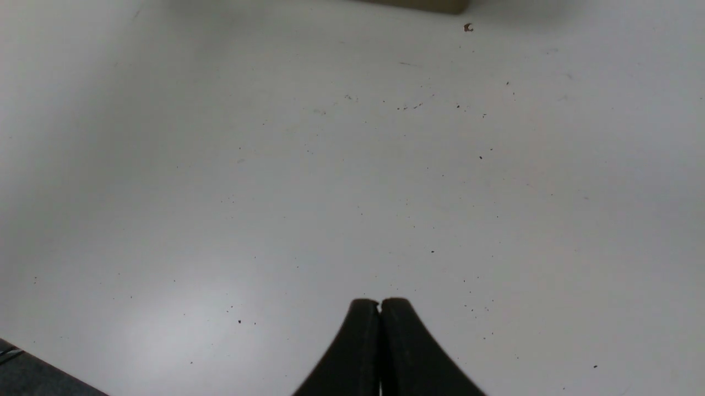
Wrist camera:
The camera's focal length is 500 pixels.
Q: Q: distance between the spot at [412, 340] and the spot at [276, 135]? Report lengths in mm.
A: 381
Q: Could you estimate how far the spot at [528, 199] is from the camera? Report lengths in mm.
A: 385
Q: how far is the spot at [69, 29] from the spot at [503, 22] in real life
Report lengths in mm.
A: 471
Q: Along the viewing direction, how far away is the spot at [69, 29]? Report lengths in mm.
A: 562
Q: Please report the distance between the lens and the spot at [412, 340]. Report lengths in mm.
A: 93
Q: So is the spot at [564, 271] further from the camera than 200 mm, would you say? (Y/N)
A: Y
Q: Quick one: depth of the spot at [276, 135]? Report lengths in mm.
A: 452
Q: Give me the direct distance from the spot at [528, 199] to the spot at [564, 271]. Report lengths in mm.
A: 61
